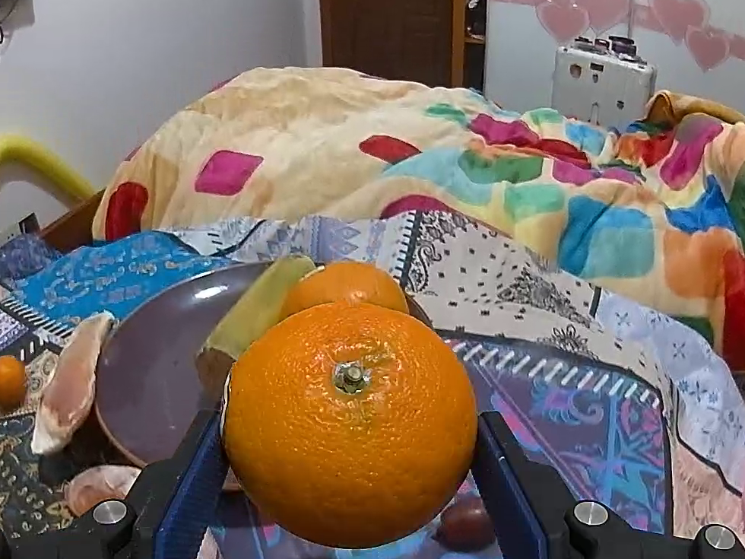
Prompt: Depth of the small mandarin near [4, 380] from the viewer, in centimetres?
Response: Around 24.0 cm.

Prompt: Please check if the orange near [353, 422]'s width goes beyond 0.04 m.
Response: Yes.

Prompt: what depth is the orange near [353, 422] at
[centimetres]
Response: Its depth is about 9.2 cm.

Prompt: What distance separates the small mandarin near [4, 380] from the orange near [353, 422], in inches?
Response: Somewhere around 10.5 in.

